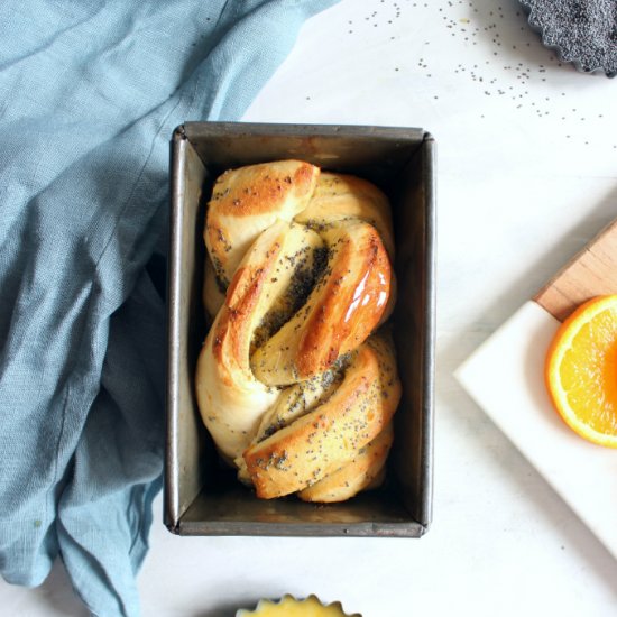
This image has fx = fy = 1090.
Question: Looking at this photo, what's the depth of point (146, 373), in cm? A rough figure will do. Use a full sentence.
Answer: The distance between the camera and point (146, 373) comes out to 59 cm.

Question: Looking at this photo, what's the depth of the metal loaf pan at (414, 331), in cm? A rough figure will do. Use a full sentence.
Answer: The distance between the camera and the metal loaf pan at (414, 331) comes out to 52 cm.

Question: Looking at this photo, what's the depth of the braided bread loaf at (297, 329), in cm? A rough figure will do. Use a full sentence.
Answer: The distance between the camera and the braided bread loaf at (297, 329) comes out to 51 cm.

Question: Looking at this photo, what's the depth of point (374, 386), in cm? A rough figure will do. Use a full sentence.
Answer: The distance between the camera and point (374, 386) comes out to 52 cm.

